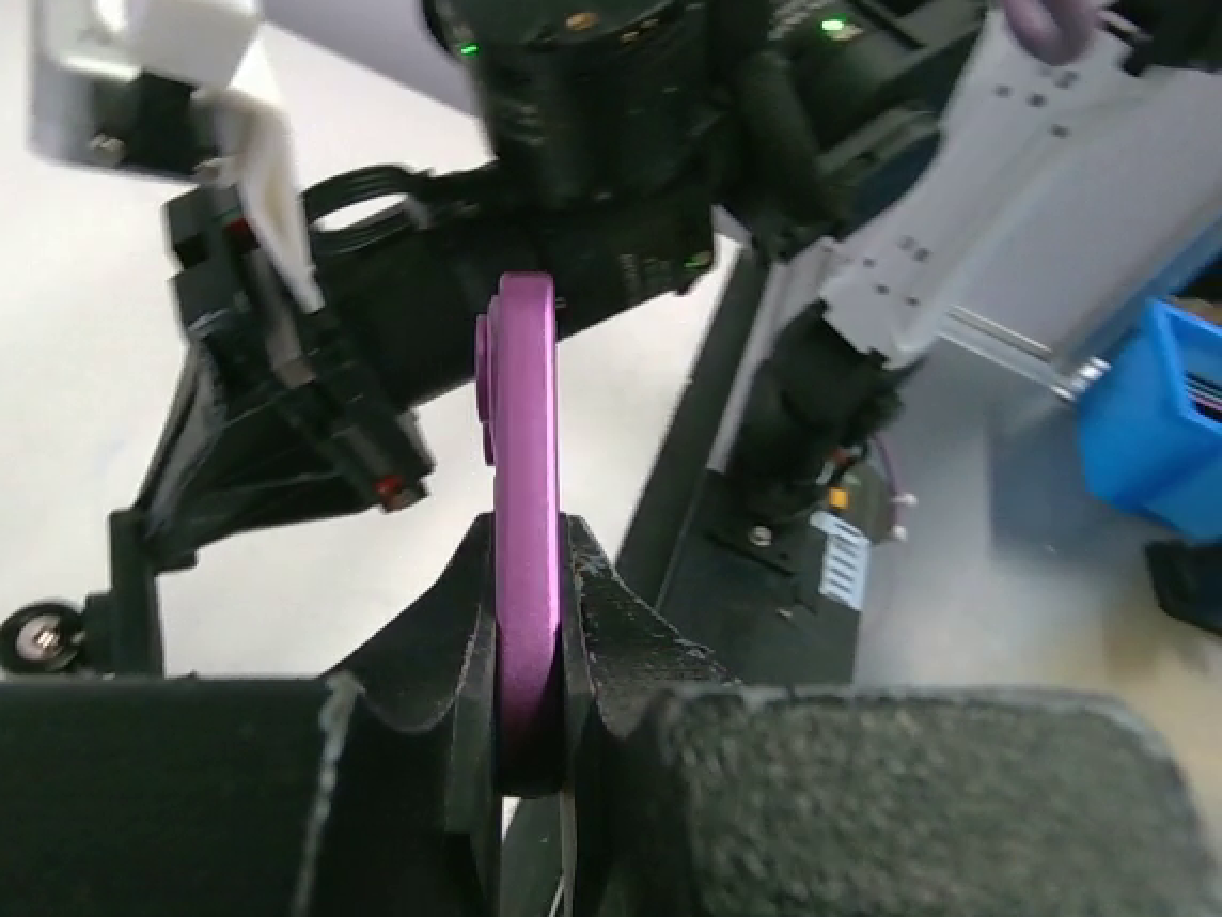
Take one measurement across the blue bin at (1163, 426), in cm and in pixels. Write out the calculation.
Actual size ≈ 18.6 cm
Edge pixels: (1150, 302), (1150, 518)
Size in the image = 518 - 302 = 216 px
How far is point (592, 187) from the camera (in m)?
0.205
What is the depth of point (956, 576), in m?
0.623
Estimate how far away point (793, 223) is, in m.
0.236
